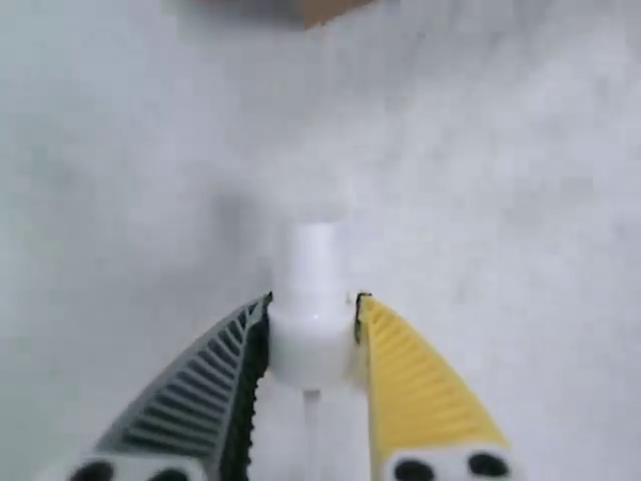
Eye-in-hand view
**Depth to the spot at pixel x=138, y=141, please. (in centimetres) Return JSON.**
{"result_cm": 16.3}

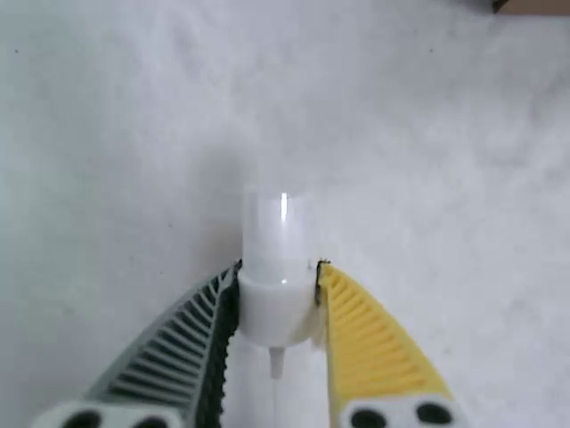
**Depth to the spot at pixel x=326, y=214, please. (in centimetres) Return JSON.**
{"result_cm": 14.0}

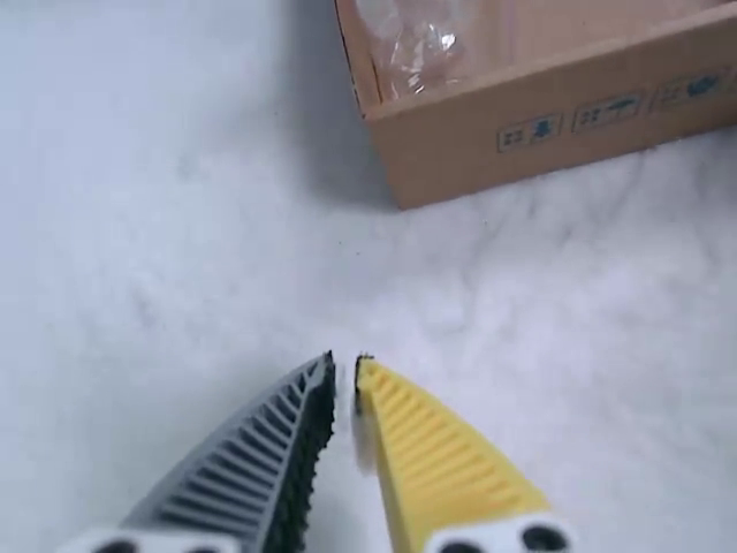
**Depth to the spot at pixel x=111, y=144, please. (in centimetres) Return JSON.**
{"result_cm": 22.7}

